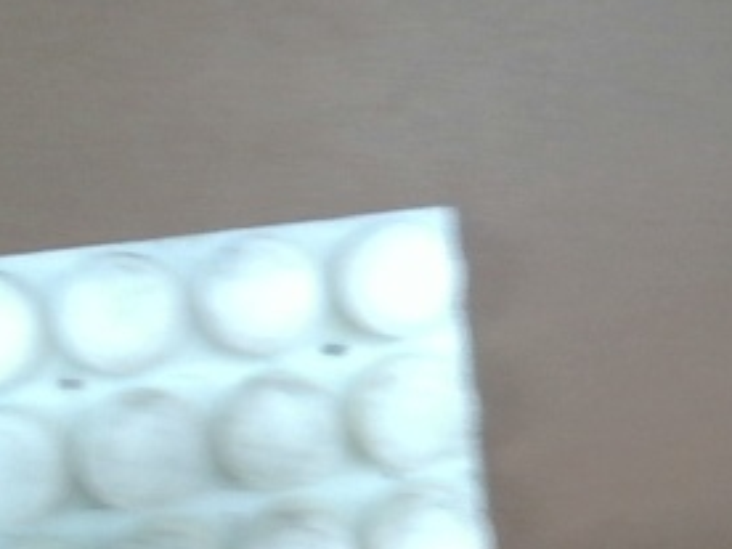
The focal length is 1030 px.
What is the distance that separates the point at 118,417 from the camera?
0.754ft

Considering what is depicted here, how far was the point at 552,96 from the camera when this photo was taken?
0.264 metres

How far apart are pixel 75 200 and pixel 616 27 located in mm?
140

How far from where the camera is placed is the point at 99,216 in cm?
25.2

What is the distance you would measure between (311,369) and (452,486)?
0.045m

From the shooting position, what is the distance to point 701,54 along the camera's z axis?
0.269m

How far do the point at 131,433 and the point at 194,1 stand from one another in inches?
4.07

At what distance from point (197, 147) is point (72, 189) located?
0.103 feet

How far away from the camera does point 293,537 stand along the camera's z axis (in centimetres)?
24.0

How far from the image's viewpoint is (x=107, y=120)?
9.92 inches

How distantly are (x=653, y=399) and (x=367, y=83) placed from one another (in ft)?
0.359

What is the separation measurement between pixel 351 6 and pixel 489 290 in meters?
0.077

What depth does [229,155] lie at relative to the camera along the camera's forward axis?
255 mm

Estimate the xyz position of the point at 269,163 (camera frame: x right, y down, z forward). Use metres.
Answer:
(-0.024, -0.026, 0.257)

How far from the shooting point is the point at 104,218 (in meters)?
0.252

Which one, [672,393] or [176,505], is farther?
[672,393]

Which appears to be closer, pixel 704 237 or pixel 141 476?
pixel 141 476

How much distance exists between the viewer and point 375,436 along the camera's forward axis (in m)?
0.240

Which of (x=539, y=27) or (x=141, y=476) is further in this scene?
(x=539, y=27)

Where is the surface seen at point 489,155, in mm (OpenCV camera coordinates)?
(31, -29, 263)

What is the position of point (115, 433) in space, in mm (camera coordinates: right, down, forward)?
(-56, 36, 230)
